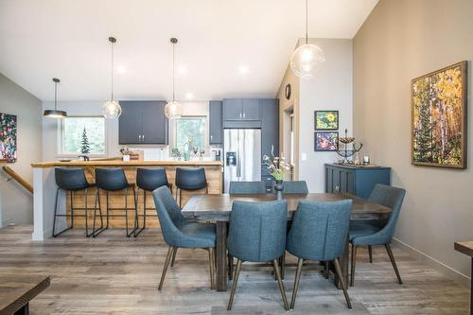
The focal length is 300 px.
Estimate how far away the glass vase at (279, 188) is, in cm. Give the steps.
Opposite edges: (278, 180), (278, 200)
True size ≈ 18.5 cm
Size in pixels = 200 - 180 = 20 px
Depth = focal length · true size / size in pixels = 300 · 18.5 / 20 = 277.5 cm
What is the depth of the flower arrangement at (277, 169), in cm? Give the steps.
Opposite edges: (266, 168), (291, 168)
True size ≈ 23.5 cm
Size in pixels = 291 - 266 = 25 px
Depth = focal length · true size / size in pixels = 300 · 23.5 / 25 = 282.0 cm
